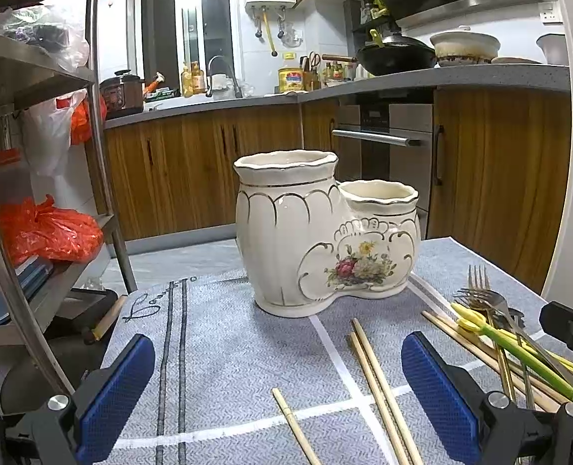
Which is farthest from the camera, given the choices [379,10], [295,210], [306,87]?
[306,87]

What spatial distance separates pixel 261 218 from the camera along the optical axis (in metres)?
0.226

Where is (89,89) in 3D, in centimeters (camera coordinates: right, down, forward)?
(-54.3, -41.3, 66.2)

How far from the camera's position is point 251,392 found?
7.23 inches

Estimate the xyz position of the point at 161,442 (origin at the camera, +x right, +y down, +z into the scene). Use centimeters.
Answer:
(-7.4, 12.4, 14.0)

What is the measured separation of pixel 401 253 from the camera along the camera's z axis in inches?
10.01

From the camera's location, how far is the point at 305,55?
6.584 ft

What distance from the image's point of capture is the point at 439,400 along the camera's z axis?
0.075 meters

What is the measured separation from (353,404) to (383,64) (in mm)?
1275

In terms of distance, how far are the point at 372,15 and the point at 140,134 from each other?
1461 mm

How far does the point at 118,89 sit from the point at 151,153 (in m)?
0.451

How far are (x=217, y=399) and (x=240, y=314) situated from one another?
0.101 metres

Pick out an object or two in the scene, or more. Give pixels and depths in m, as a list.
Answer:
- cream ceramic double holder (323, 230): 0.229 m

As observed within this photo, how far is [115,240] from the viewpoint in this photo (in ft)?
2.728

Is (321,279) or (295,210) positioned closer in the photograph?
(295,210)

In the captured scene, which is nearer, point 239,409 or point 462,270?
point 239,409

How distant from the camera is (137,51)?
5.924 ft

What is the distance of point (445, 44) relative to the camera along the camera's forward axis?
29.01 inches
